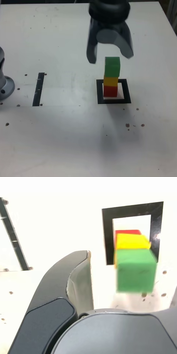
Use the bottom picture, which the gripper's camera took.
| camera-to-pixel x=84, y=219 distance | 9.9 inches. |
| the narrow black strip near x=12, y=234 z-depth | 11.2 inches. |
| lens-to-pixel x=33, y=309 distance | 2.8 inches. |
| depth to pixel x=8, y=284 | 13.8 inches. |
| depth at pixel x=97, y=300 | 13.1 inches. |
